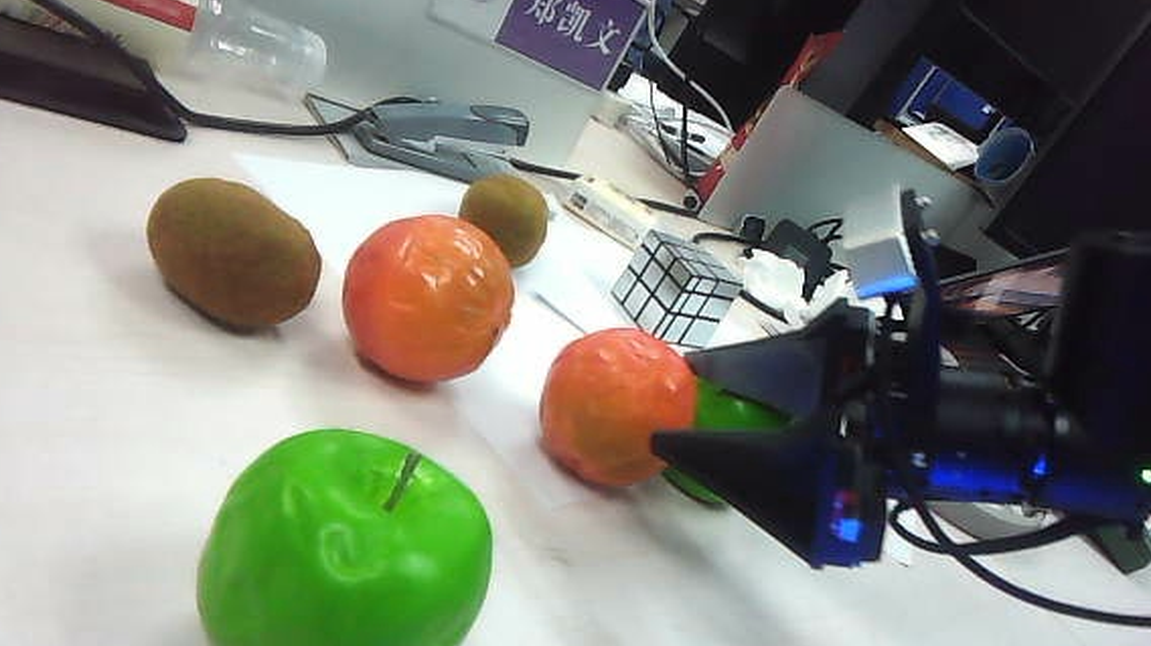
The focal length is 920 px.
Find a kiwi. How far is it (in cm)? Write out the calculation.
Location: (240, 262)
Edge pixels: (193, 305), (270, 200)
Span in the image = √((270 − 193)² + (305 − 200)²) = 130 px
True span ≈ 5.5 cm
Distance = focal length × true span ÷ span in the image = 920 × 5.5 ÷ 130 = 38.9 cm
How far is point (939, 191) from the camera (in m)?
1.175
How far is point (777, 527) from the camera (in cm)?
37.2
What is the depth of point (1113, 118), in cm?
112.7
